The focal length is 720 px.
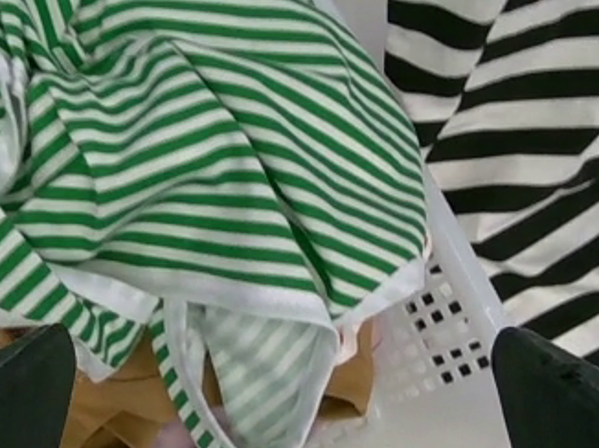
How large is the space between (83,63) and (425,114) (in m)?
0.21

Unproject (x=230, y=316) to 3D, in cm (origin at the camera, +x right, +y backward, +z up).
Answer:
(-2.8, -28.6, -3.7)

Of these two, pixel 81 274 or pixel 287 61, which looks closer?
pixel 81 274

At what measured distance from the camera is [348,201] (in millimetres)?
304

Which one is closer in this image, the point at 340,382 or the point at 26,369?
the point at 26,369

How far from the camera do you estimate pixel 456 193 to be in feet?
1.58

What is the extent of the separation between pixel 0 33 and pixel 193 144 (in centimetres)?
8.6

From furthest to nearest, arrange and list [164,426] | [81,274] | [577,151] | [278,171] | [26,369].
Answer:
[577,151] → [164,426] → [278,171] → [81,274] → [26,369]

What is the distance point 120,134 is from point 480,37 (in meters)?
0.21

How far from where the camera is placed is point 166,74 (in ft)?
0.91

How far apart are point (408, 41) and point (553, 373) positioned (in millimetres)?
304

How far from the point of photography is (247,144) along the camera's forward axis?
272 mm

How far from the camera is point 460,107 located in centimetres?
46.3

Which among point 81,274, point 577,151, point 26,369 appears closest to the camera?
point 26,369

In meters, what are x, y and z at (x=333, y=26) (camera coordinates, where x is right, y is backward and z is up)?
(0.016, -0.333, 0.091)

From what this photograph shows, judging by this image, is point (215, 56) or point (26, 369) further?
point (215, 56)

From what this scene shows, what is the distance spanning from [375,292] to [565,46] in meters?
0.25

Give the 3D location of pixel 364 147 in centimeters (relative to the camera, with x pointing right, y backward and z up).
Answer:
(2.9, -31.9, 3.3)

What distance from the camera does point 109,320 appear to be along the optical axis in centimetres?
26.4

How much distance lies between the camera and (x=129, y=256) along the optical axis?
27.6 centimetres

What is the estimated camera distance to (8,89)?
257 mm

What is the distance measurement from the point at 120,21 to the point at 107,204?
0.286ft

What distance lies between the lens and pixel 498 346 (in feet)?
0.49
